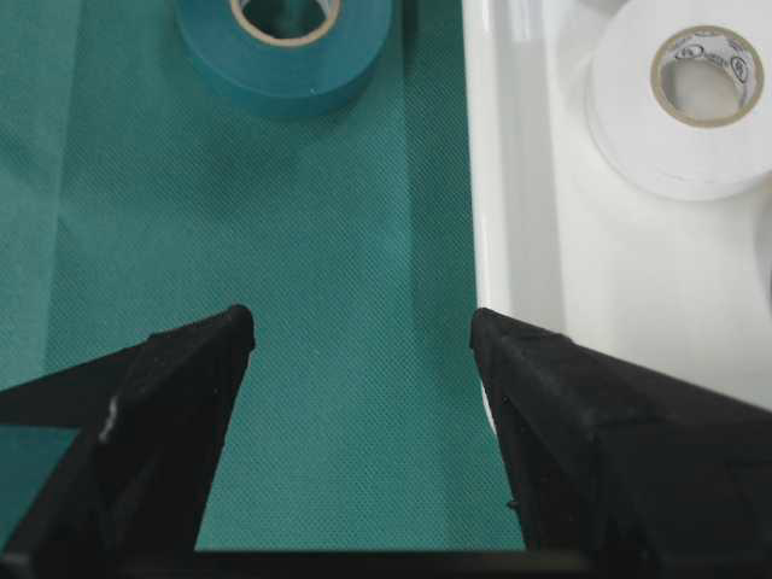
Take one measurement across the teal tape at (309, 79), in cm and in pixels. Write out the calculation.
Physical size: about 6.0 cm
Opposite edges: (193, 58), (376, 58)
Size in the image = 376 - 193 = 183 px
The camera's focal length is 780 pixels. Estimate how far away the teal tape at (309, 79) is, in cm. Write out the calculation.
Depth = focal length * physical size / size in the image = 780 * 6.0 / 183 = 25.6 cm
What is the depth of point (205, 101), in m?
0.270
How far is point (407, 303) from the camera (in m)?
0.266
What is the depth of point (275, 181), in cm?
26.8
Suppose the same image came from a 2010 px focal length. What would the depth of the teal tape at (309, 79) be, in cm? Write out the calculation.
Depth = focal length * physical size / size in the image = 2010 * 6.0 / 183 = 65.9 cm
